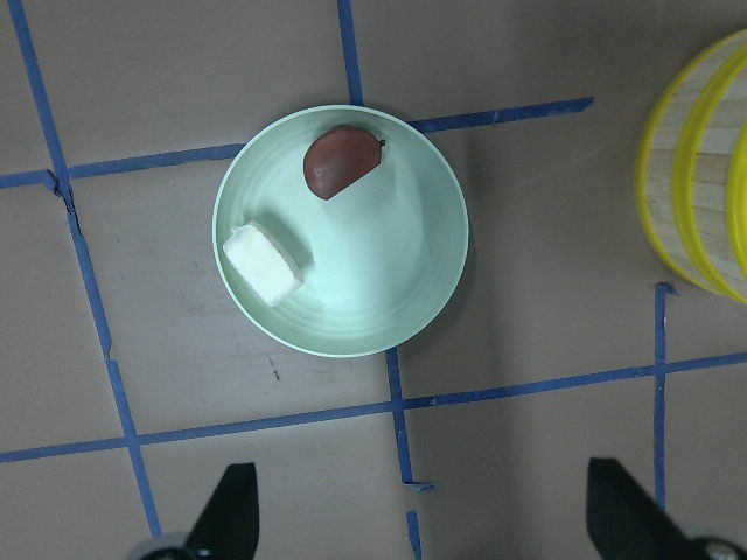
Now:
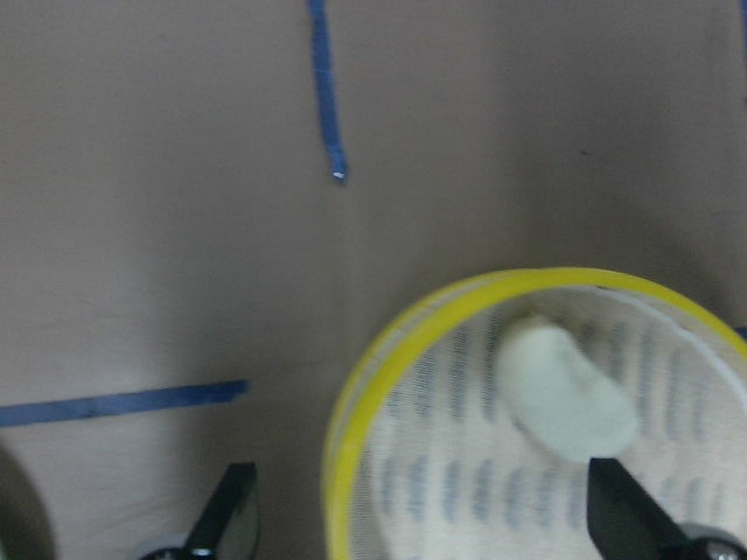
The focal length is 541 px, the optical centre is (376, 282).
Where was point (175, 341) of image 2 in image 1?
[556, 70]
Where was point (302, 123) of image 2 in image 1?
out of view
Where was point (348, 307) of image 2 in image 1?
[666, 45]
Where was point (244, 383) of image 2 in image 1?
[597, 98]
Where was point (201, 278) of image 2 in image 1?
[574, 26]
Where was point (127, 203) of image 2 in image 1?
out of view
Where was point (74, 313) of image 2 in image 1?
[494, 53]
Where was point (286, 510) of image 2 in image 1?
[617, 181]
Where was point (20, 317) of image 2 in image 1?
[461, 57]
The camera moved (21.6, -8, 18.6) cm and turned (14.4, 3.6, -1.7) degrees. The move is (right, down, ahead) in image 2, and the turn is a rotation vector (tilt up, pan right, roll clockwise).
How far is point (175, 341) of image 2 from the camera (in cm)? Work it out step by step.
Match in image 1: (556, 70)
Lens distortion: small
Corrected for the turn = (556, 70) rotated by (-14.4, -3.6, 1.7) degrees = (513, 222)
Disparity in x = 513 - 175 = 338 px
Pixels from centre = 513 - 376 = 137 px
Depth = (focal length · move right - pixels from centre · move ahead) / disparity = (541 · 21.6 - 137 · 18.6) / 338 = (11685.6 - 2548.2) / 338 = 9137.4 / 338 = 27.0 cm
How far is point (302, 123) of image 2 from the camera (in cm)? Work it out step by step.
Match in image 1: out of view, so can't triangulate
Estimated depth ≈ 27.7 cm
